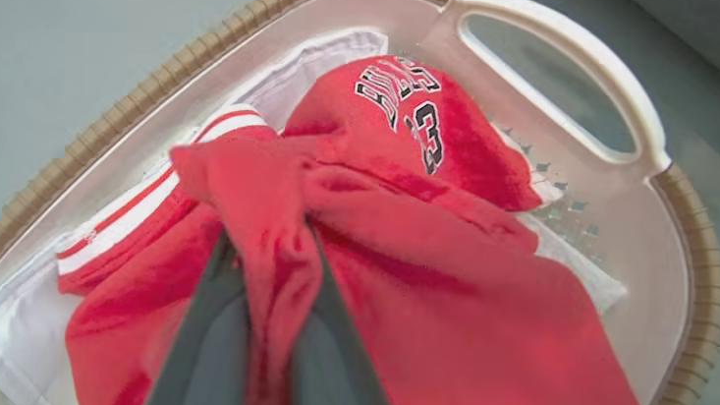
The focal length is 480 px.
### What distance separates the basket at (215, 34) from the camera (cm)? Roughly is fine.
The depth is 20 cm.

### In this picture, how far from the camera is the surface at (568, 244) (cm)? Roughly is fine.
It's roughly 28 cm from the lens.

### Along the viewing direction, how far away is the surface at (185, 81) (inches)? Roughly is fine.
The camera is 8 in from the surface at (185, 81).

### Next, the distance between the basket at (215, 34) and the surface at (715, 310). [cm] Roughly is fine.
Straight line: 23 cm.

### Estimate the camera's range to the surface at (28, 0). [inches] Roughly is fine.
It's 13 in away.

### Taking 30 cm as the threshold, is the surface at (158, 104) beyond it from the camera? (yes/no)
No

